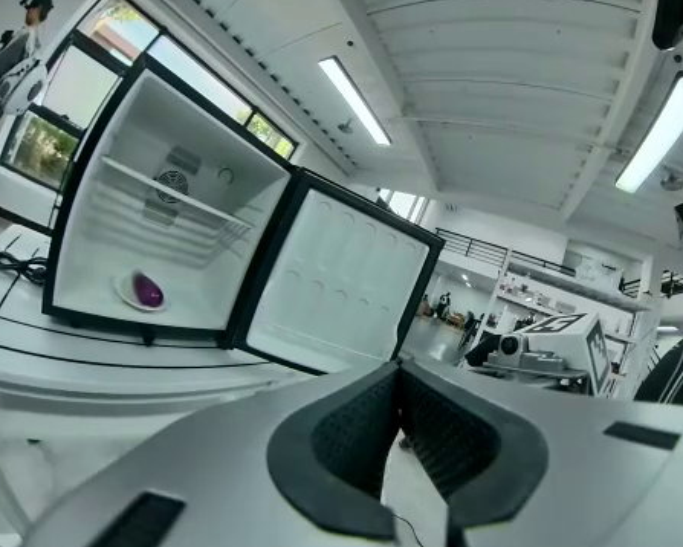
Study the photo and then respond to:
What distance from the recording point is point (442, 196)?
3.248 meters

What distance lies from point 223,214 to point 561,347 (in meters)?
0.626

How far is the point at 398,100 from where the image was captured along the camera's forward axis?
1.889m

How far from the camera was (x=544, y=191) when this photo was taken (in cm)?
208.3

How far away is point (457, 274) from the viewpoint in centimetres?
327.4

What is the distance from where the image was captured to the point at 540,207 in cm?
236.5

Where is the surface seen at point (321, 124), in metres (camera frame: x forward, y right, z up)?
(3.387, -0.413, 2.417)

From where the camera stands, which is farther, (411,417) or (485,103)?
(485,103)

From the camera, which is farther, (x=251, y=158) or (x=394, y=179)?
(x=394, y=179)

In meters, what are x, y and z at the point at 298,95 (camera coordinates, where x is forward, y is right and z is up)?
(2.852, -0.736, 2.547)

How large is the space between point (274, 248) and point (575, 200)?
310.9 cm

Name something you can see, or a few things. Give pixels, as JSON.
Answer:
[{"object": "shallow white dish", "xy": [127, 294]}]

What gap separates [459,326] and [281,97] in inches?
168.99

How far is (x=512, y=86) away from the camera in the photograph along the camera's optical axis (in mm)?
1170

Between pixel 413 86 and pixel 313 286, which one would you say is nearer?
pixel 313 286

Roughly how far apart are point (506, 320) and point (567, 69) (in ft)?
8.141

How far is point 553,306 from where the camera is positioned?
1.900 m

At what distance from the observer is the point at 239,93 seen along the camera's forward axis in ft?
8.793
